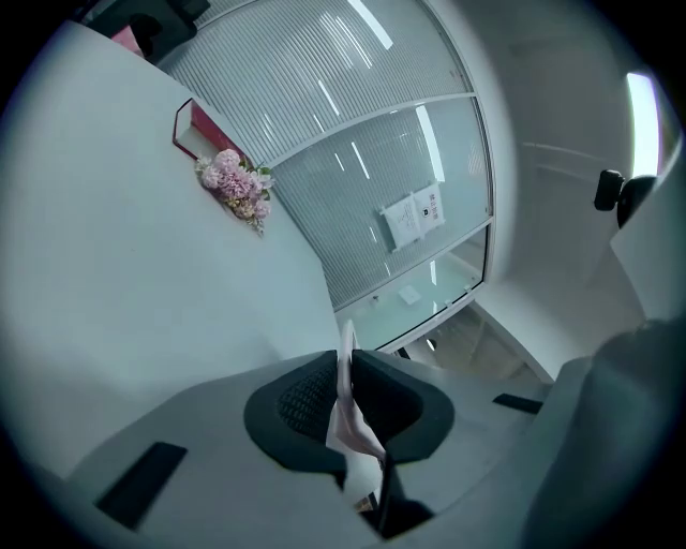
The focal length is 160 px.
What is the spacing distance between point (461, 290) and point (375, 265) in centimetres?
158.6

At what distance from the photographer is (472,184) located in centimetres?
106.1

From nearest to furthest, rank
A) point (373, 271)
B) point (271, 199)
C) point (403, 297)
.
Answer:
1. point (271, 199)
2. point (373, 271)
3. point (403, 297)

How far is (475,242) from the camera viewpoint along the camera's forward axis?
1665mm

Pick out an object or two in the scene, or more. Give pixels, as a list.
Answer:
- calculator [346, 379]

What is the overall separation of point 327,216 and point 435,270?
2.036 m

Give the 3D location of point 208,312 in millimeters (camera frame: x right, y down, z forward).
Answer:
(-148, 43, 147)

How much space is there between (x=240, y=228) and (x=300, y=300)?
223mm

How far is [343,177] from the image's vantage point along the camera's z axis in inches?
33.95

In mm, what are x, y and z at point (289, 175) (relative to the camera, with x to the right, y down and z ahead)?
(-289, -542, 787)

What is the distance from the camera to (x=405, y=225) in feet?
3.604

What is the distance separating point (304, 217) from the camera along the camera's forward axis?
0.927 m

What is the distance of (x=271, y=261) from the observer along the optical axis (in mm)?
370

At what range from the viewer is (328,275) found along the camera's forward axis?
3.856ft

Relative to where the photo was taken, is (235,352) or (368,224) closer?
(235,352)

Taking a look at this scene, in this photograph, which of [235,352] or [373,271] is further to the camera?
[373,271]

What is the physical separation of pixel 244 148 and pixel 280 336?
3.106 ft

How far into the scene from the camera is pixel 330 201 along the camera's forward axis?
917 millimetres
